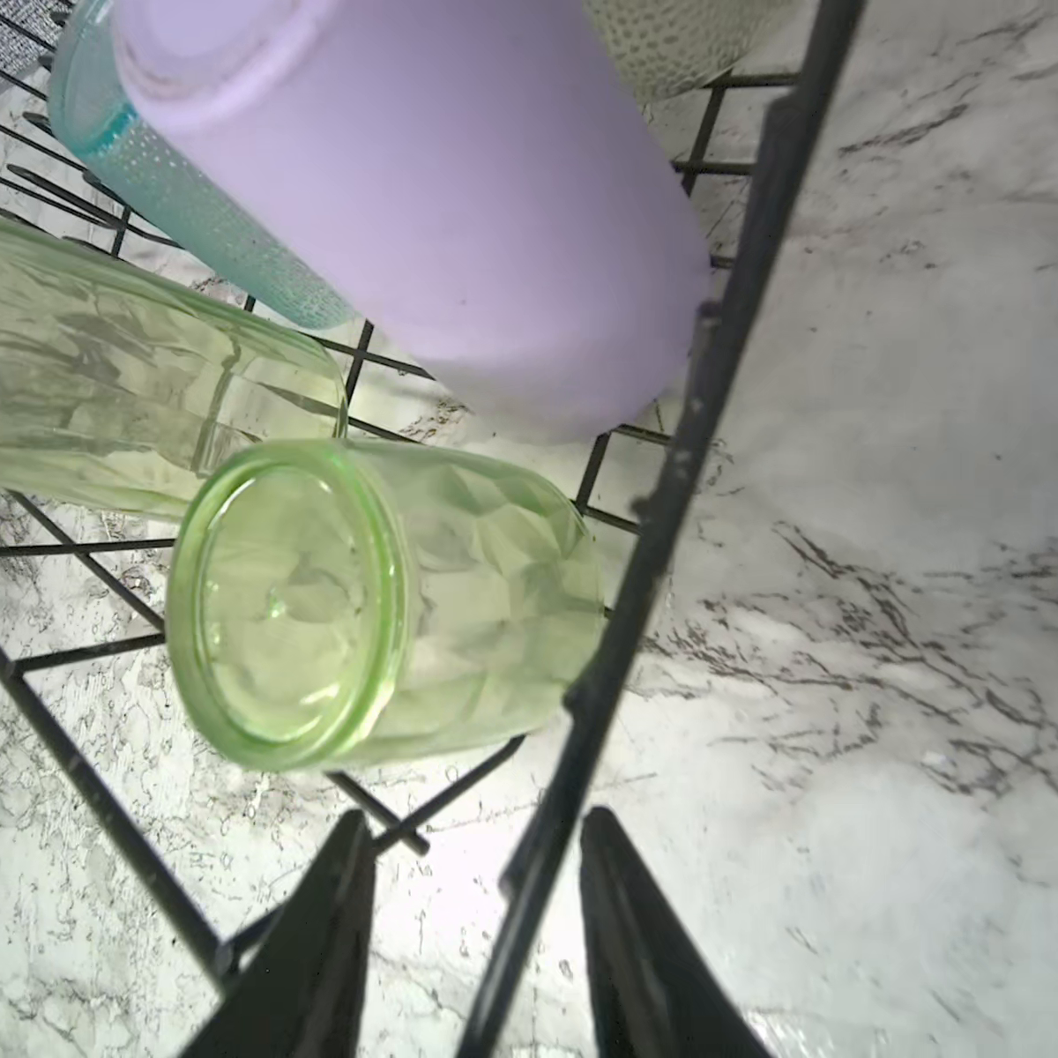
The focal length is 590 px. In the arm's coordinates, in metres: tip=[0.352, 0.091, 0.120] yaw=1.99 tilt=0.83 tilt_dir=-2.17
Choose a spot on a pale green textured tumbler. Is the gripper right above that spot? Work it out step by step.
Pale green textured tumbler: pixel (386, 582)
Spot straight below the gripper: (638, 745)
Offset right in the image ≈ -0.013 m
Offset up in the image ≈ 0.040 m
Image right, in the arm's axes = (cos(yaw), sin(yaw)) = (cos(1.99), sin(1.99)) = (-0.407, 0.913)
Image up, in the arm's axes = (-sin(yaw), cos(yaw)) = (-0.913, -0.407)
Move = offset right × image right + offset up × image up = -0.013 × (-0.407, 0.913) + 0.040 × (-0.913, -0.407) = (-0.031, -0.028) m
Target = tip + move = (0.352, 0.091) + (-0.031, -0.028) = (0.321, 0.063) m
Distance to move = √((-0.031)² + (-0.028)²) = 0.042 m
Lined up (within 0.02 m)? 0.042 ≥ 0.02, so no
